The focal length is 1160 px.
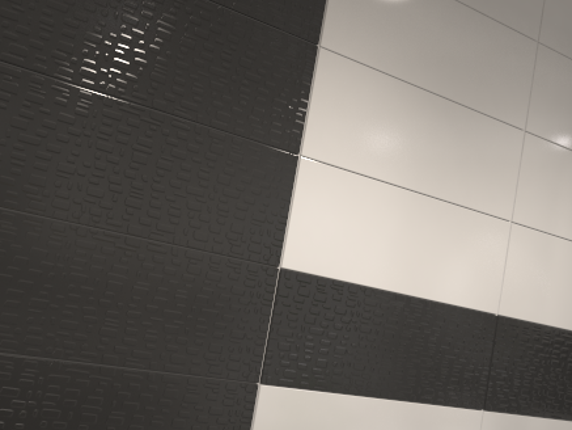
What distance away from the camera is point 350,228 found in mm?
2987

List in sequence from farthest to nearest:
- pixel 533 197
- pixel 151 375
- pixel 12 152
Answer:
pixel 533 197, pixel 151 375, pixel 12 152

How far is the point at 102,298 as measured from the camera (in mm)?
2485

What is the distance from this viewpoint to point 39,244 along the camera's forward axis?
7.79 ft

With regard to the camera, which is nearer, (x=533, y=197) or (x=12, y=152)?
(x=12, y=152)

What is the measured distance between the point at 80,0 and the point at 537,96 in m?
1.63

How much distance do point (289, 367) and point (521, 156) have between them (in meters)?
1.08

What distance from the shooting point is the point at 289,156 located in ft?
9.29

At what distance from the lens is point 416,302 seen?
3.18m

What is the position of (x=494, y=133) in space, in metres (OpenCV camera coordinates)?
(0.61, -0.24, 3.38)

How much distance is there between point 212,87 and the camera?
105 inches

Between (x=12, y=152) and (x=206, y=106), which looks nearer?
(x=12, y=152)

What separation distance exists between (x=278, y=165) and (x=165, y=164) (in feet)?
1.11

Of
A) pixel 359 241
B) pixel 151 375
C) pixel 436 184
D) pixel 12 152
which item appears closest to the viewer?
pixel 12 152

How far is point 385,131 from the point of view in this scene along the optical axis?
3.06 metres

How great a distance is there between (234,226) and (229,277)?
12cm

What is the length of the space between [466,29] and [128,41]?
116 cm

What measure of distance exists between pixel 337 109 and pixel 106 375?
90 cm

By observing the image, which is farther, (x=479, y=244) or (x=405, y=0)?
(x=479, y=244)

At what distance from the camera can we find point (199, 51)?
2.62 metres

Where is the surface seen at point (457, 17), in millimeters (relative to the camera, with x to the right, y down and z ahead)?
(484, -556, 3239)

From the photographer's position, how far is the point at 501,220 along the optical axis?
11.2ft

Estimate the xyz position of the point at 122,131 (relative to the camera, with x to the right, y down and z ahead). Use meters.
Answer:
(-0.35, -0.18, 2.49)
